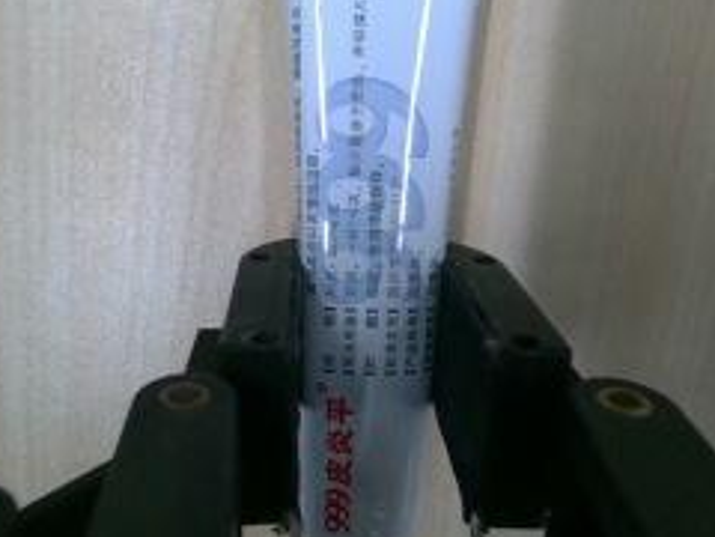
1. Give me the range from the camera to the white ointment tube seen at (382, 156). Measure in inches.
About 3.3in.
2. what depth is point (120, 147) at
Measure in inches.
About 4.3in.
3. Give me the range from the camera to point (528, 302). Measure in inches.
About 3.2in.
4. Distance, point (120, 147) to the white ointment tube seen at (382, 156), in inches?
About 2.0in.
